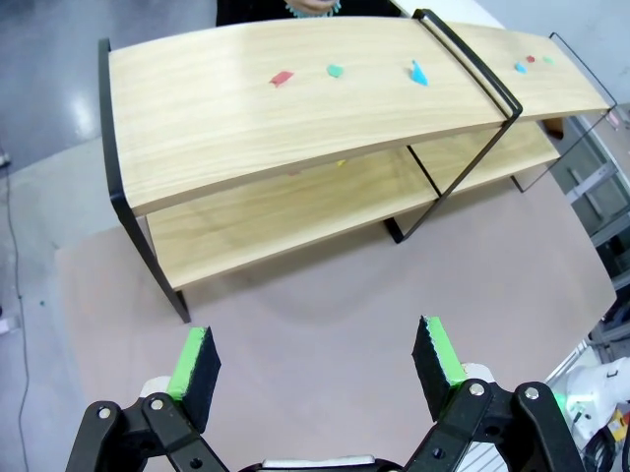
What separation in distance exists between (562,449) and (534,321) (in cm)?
72.3

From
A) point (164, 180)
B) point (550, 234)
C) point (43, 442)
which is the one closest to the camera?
point (164, 180)

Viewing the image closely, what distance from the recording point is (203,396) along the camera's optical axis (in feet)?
0.364

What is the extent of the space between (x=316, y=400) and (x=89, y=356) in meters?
0.368

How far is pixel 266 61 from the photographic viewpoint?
312 millimetres

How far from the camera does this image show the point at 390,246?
65.3 centimetres

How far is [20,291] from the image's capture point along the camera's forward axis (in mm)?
1191

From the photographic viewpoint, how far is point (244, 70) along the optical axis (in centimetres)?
30.1

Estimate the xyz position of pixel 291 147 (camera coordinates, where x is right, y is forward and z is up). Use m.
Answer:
(-0.018, 0.272, 0.073)

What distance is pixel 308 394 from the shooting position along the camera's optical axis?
1.694 ft

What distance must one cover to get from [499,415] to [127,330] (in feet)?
1.798

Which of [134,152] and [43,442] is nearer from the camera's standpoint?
[134,152]

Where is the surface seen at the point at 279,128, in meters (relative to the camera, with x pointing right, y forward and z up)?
(-0.029, 0.279, 0.092)

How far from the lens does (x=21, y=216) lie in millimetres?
1328

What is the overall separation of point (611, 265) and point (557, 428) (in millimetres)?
2376

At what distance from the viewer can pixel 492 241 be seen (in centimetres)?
70.9

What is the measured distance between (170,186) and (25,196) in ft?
5.876

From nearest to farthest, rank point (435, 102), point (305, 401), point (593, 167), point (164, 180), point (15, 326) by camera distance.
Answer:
point (164, 180)
point (435, 102)
point (305, 401)
point (15, 326)
point (593, 167)

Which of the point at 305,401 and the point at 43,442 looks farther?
the point at 43,442

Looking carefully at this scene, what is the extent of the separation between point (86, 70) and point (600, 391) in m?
2.863

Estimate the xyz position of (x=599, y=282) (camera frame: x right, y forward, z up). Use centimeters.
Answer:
(76.6, 74.1, -11.1)

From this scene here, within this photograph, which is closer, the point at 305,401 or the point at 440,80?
the point at 440,80

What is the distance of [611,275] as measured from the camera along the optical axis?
1.621 meters
